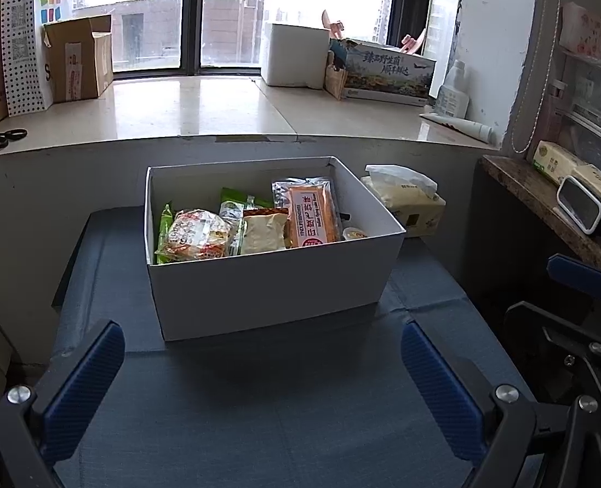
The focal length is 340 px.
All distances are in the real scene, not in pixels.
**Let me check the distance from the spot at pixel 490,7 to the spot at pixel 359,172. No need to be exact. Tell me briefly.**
The distance is about 624 millimeters.

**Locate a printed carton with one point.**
388,70

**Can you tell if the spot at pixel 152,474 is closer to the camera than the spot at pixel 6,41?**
Yes

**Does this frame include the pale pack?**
Yes

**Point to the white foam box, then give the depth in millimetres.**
295,53, 804 millimeters

